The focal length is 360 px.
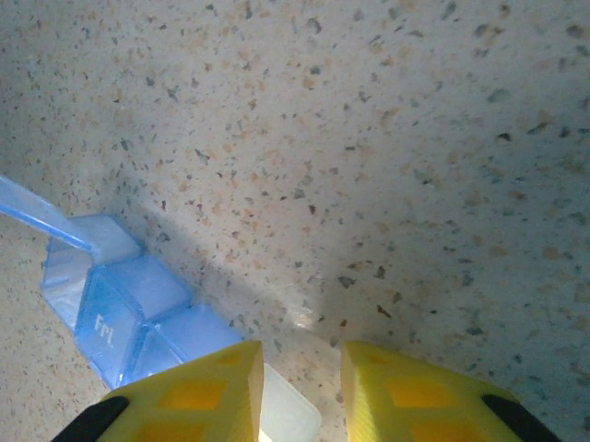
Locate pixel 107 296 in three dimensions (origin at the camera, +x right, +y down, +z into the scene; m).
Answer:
(-0.060, 0.023, 0.114)

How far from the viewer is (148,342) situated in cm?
10.6

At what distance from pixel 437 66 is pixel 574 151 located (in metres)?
0.031

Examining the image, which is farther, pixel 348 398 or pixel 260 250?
pixel 260 250

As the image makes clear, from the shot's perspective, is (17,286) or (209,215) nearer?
(209,215)

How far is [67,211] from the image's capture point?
16.2cm

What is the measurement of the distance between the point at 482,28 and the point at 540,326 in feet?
0.202

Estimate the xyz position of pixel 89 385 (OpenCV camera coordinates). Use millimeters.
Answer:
(-102, 80, 177)

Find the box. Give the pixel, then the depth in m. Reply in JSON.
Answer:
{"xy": [129, 295], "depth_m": 0.110}

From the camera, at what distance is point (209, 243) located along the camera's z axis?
4.68 inches

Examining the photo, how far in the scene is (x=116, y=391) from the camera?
0.216ft

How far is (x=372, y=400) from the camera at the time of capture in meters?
0.063

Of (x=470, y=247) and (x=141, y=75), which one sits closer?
(x=470, y=247)

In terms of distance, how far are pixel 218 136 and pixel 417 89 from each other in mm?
59

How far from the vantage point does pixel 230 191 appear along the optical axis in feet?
0.364

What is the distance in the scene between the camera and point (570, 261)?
69 millimetres

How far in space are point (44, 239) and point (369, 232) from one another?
0.168 metres

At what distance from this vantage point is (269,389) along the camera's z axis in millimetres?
105
